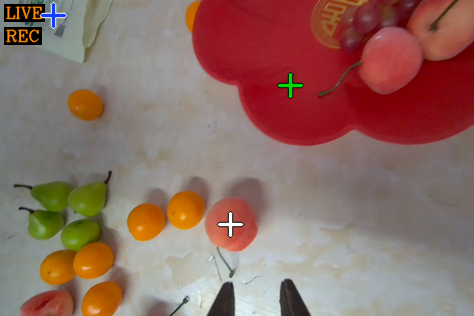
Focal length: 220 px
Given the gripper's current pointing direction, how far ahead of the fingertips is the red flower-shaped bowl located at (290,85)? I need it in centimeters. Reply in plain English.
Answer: The fingertips would draw even with the red flower-shaped bowl located at (290,85) after a forward move of 14.1 cm.
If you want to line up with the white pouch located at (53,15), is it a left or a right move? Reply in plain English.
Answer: To reach the white pouch located at (53,15), the hand has to go left.
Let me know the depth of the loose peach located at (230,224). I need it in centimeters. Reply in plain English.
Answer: Along the camera's viewing axis, the loose peach located at (230,224) is 16.2 cm out.
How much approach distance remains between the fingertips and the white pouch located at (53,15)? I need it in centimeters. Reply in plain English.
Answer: The fingertips would draw even with the white pouch located at (53,15) after a forward move of 29.2 cm.
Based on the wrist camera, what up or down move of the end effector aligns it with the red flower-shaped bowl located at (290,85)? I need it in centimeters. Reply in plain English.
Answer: In end-effector coordinates, the vertical delta from the gripper's pointing axis to the red flower-shaped bowl located at (290,85) is 6.3 cm up.
